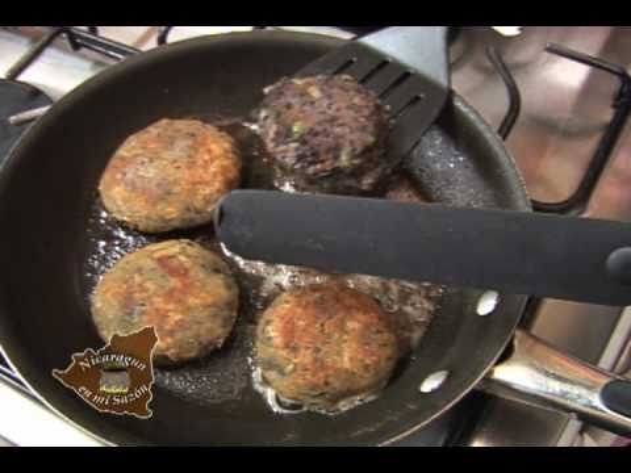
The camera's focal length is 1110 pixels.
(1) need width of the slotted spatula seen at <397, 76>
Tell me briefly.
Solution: Just about 3 inches.
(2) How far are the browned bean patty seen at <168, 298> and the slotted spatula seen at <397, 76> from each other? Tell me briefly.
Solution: Best guess: 7 inches.
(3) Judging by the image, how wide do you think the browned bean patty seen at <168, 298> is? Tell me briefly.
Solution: 3 inches or so.
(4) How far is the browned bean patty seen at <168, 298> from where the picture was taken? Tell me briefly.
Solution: I'd estimate 23 inches.
